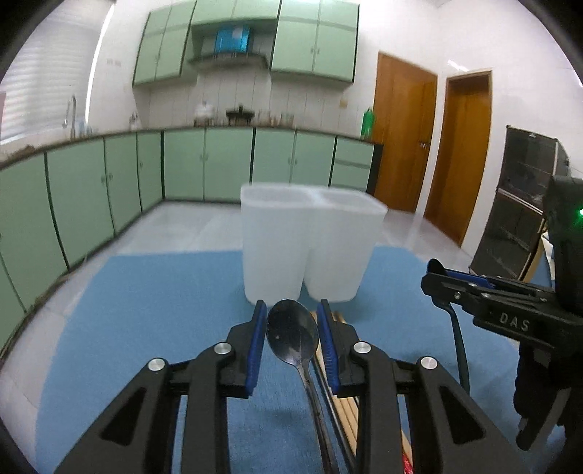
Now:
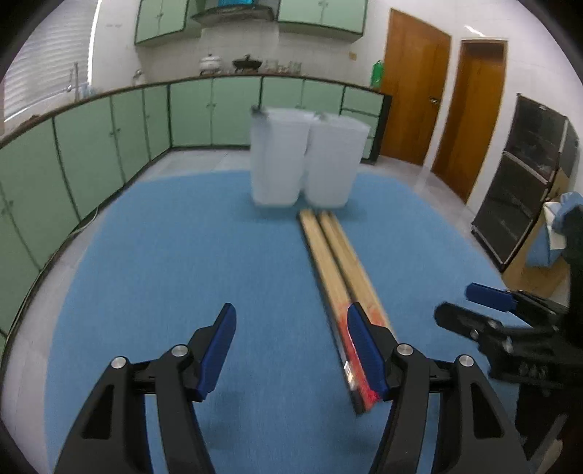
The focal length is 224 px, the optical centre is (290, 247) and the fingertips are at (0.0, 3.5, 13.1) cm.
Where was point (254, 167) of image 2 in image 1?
[248, 255]
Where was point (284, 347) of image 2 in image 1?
out of view
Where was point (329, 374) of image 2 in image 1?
out of view
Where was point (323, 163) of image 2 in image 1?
[330, 251]
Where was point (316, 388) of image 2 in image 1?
out of view
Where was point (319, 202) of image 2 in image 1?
[325, 297]
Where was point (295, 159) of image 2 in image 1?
[297, 249]
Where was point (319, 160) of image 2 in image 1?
[326, 248]
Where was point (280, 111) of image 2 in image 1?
[280, 189]
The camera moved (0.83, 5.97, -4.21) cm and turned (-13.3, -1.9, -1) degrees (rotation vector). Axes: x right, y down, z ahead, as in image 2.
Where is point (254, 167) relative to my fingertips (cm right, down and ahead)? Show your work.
Match in image 1: (248, 255)
Lens distortion: too large to triangulate
Depth by eye ≈ 26.4 cm
Right of the camera ≈ -4.5 cm
Down from the camera ≈ -10.0 cm
From the fingertips = (right, down, depth) - fingertips = (-4.5, -10.0, 26.4) - (0.0, 3.5, 13.1) = (-4.5, -13.5, 13.3) cm
Between the fingers? no
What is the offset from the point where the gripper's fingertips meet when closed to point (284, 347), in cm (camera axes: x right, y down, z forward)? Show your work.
Match in image 1: out of view, so can't triangulate
Depth by eye ≈ 16.1 cm
Right of the camera ≈ -0.5 cm
Down from the camera ≈ 7.8 cm
From the fingertips = (right, down, depth) - fingertips = (-0.5, 7.8, 16.1) - (0.0, 3.5, 13.1) = (-0.5, 4.3, 3.0) cm
Between the fingers? no
